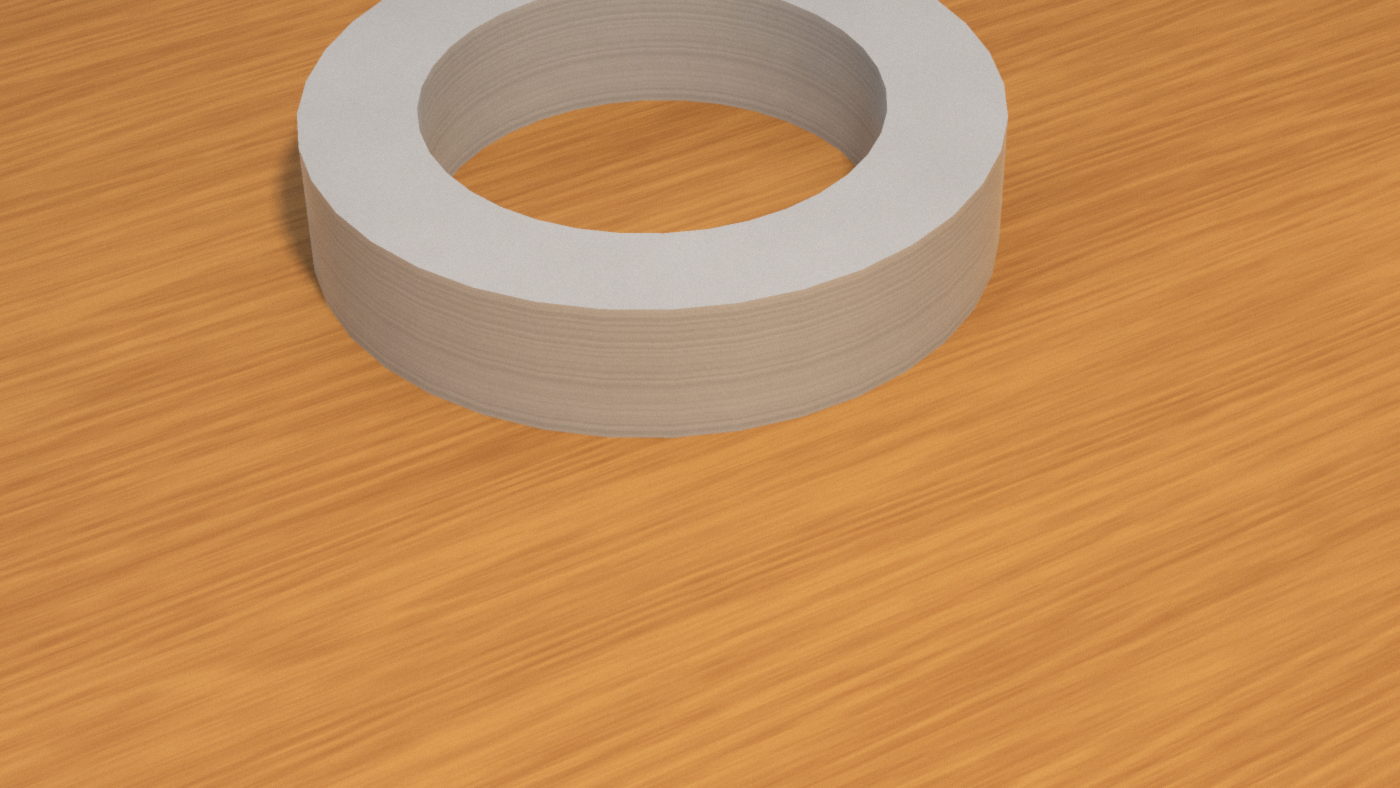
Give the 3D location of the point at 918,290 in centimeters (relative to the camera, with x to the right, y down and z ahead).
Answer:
(3.3, -1.6, 39.3)

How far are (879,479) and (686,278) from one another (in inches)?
1.61

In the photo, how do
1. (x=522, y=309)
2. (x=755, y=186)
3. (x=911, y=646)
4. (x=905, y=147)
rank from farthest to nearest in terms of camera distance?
(x=755, y=186), (x=905, y=147), (x=522, y=309), (x=911, y=646)

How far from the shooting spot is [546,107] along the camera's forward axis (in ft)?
1.500

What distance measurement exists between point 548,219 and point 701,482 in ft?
0.239

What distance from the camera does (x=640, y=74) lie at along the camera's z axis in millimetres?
459

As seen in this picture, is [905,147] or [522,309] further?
[905,147]

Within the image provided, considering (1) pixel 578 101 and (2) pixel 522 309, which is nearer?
(2) pixel 522 309

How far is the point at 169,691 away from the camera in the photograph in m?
0.348

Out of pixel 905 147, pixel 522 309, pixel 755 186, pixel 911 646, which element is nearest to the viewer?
pixel 911 646

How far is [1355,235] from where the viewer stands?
427mm

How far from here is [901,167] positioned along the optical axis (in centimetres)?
40.2

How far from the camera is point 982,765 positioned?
0.335m

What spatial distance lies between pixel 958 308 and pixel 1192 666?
0.264 feet

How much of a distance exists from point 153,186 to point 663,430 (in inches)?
4.41

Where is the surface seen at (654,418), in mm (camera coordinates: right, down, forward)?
(-7, 4, 386)

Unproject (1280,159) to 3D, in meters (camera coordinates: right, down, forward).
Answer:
(0.100, -0.040, 0.445)

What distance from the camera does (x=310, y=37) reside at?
48.1cm

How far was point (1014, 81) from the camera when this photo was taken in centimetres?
46.6

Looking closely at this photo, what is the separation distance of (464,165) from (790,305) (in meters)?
0.092

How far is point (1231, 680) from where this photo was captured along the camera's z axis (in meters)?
0.347

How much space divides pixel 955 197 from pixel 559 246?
0.201 feet

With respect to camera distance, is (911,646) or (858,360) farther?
(858,360)
